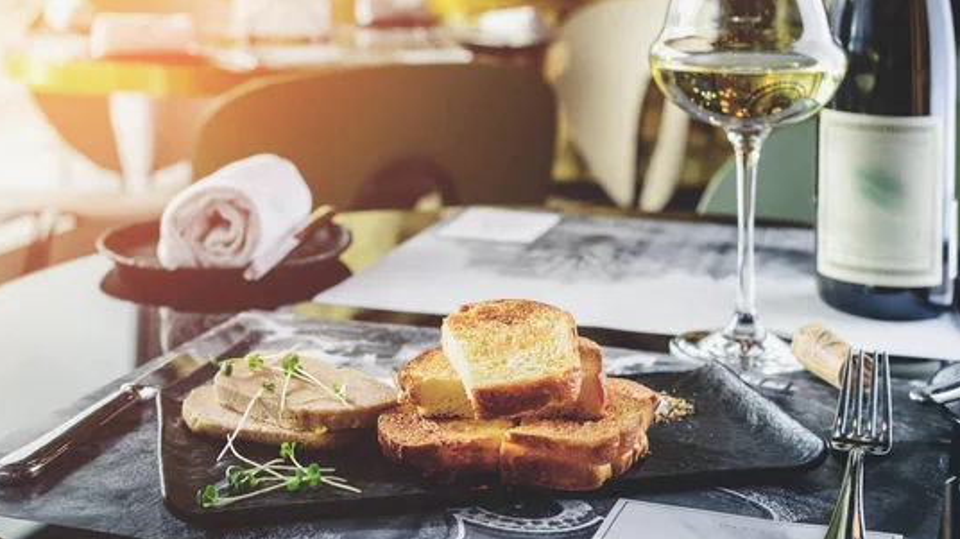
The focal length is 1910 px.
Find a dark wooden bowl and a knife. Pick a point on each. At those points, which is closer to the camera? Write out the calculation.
Dark wooden bowl: at (219, 282), depth ≈ 107.5 cm
Knife: at (117, 405), depth ≈ 83.4 cm
Comparison: 83.4 < 107.5
Closer: knife
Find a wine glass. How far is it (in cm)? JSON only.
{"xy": [747, 90], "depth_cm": 98.7}
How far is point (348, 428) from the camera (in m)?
0.796
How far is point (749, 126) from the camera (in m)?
0.998
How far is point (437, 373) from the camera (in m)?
0.807
